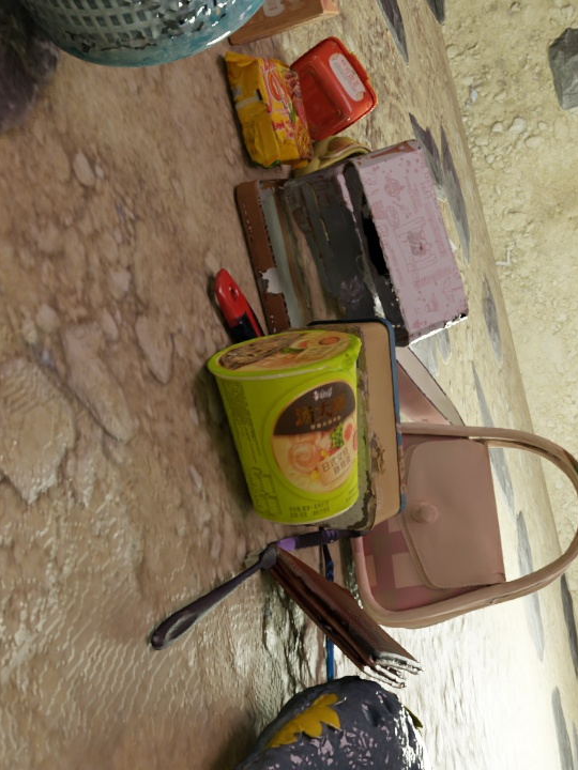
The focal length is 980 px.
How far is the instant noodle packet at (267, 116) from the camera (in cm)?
91.7
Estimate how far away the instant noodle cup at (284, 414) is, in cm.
72.5
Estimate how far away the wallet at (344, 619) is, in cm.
74.7
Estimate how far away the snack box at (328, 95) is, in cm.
103.9
